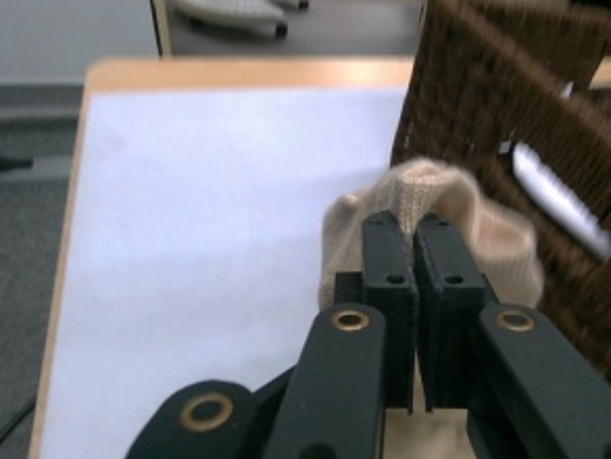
Query: Which of the point at (603,26) or the sock seen at (457,207) is the shorter distance from the camera? Answer in a sentence.
Result: The sock seen at (457,207) sits closer.
Query: Give me the range from the camera to the point at (203,349). Answer in a sentence.
Result: Its depth is about 21.9 cm.
Query: Range to the point at (80,15)? Tell me briefly.
Result: Roughly 127.2 cm.
Query: I need to know: is the point at (253,368) nearer the camera than the point at (17,297) is?
Result: yes
Query: The point at (46,422) and the point at (607,149): which is further from the camera? Answer in a sentence.
Result: The point at (46,422) is further away.
Query: How far apart, point to point, are the point at (607,149) and the sock seen at (457,207)? Tell me briefly.
Result: Estimated: 7.4 cm.
